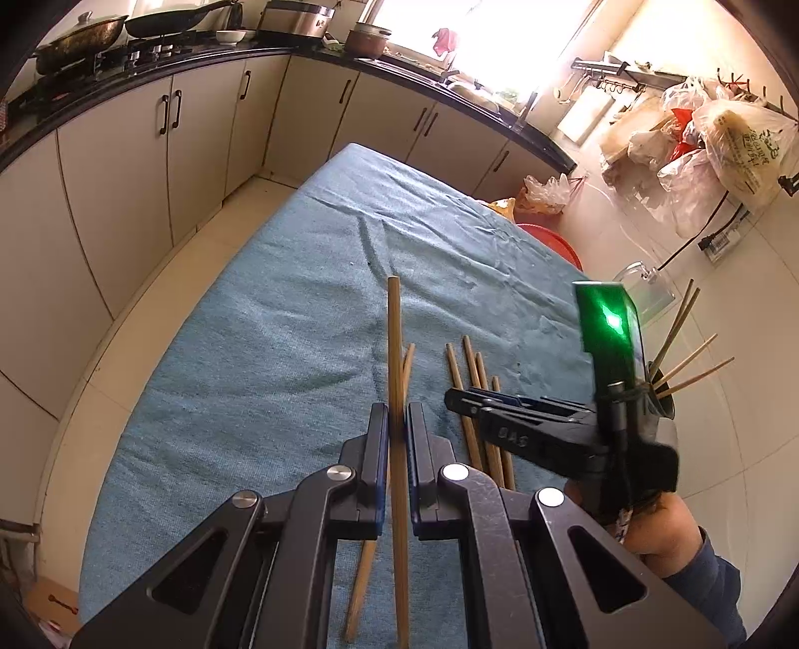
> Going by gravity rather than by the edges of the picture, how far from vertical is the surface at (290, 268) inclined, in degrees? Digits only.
90
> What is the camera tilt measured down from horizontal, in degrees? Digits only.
47
